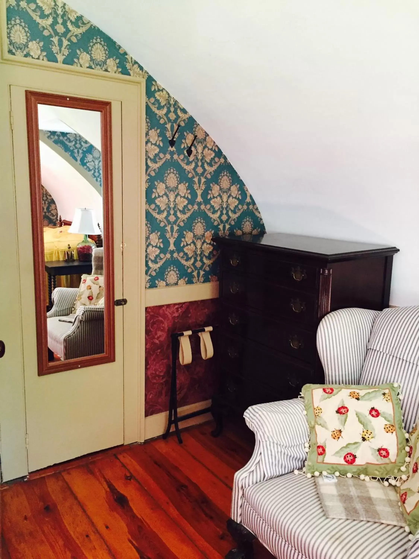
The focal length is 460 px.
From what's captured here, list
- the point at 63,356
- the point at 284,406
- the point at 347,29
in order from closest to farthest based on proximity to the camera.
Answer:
the point at 347,29, the point at 284,406, the point at 63,356

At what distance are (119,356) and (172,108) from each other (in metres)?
1.50

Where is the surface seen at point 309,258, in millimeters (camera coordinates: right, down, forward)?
(493, -103, 2287)

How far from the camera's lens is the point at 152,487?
8.21 ft

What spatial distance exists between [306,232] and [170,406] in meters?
1.41

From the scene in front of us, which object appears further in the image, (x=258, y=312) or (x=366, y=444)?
(x=258, y=312)

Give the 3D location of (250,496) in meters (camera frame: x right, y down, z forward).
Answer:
(0.16, 0.86, 1.83)

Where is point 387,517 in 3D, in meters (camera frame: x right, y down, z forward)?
(0.62, 0.84, 1.62)

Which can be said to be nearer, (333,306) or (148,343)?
(333,306)

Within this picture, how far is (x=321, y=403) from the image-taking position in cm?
200

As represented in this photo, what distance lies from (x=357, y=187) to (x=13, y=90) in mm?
1788

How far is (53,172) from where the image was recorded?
2.39 meters

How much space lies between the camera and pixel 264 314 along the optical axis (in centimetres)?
262

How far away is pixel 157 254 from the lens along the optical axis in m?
2.83

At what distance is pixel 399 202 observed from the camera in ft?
7.62

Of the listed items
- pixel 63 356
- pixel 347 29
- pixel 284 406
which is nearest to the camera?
pixel 347 29

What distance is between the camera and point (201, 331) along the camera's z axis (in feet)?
9.70

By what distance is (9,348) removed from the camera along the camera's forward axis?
7.89 feet

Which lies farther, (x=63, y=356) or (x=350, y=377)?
(x=63, y=356)

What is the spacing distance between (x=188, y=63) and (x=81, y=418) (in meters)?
2.03

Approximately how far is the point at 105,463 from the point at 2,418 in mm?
645

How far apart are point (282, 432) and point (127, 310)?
1219mm

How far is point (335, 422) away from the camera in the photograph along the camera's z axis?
195 cm
